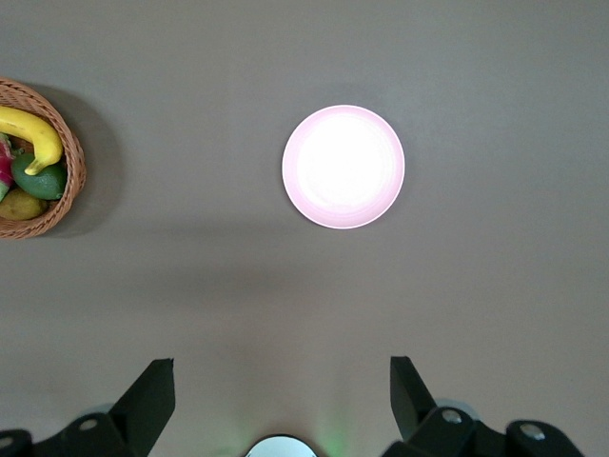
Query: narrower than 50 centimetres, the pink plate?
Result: yes
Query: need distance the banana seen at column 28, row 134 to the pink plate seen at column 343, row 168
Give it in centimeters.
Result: 49.4 centimetres
